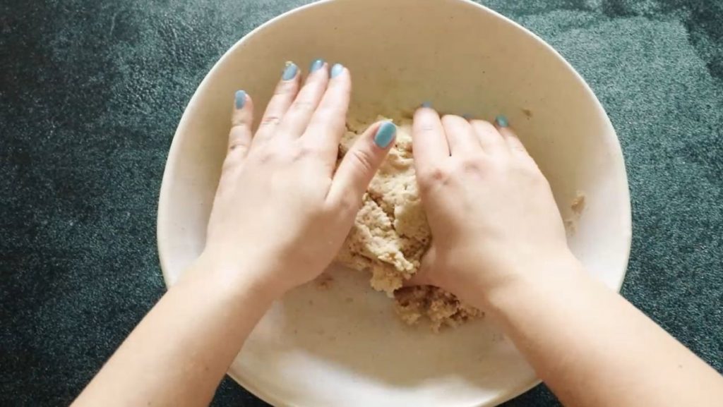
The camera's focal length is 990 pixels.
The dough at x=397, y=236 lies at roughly 29.1 inches from the camera.
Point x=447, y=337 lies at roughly 29.6 inches from the camera.
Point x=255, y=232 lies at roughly 26.7 inches from the camera.
